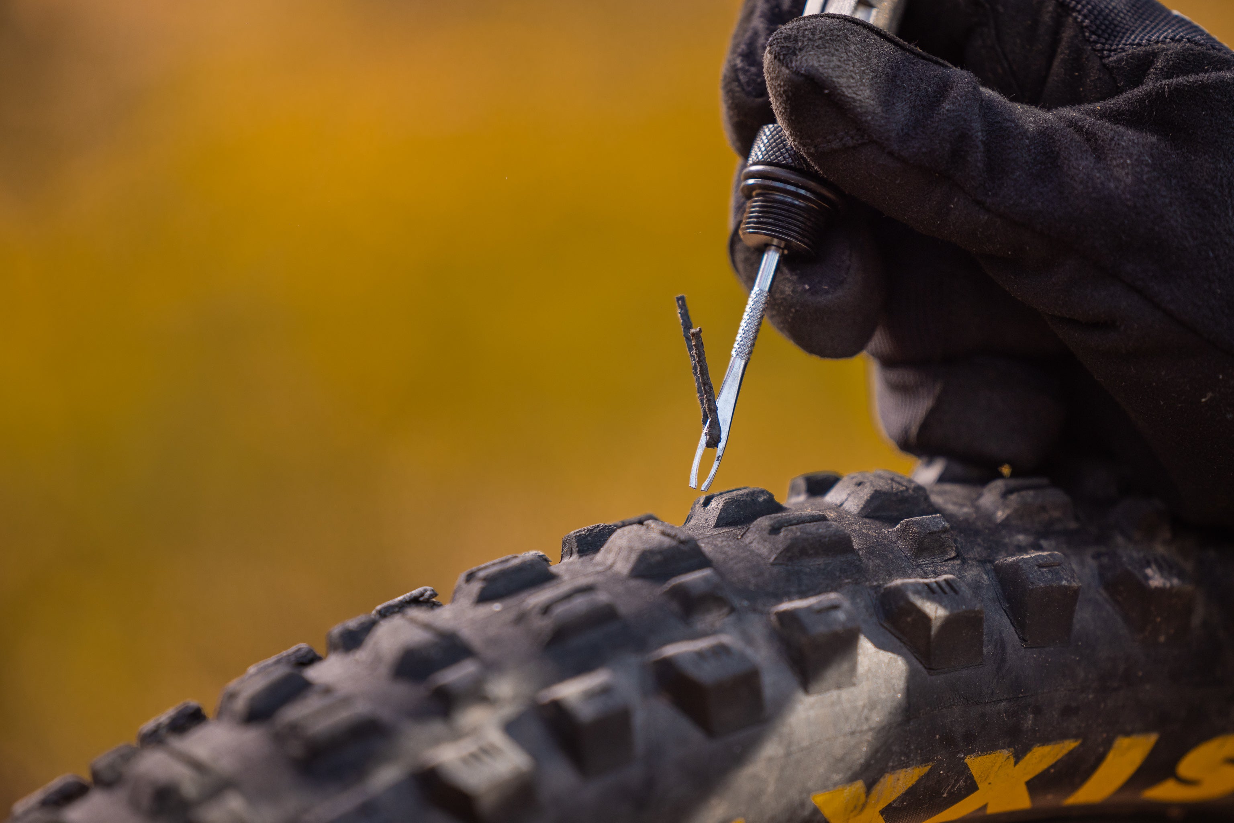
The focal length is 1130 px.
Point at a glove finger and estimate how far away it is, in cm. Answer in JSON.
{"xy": [822, 286], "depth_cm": 16.2}
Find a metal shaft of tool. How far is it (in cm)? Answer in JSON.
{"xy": [737, 364], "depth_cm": 15.2}
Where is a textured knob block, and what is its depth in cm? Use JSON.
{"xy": [653, 552], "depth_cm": 13.1}
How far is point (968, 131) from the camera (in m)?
0.137
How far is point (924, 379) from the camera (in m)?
0.184
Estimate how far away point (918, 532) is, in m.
0.143
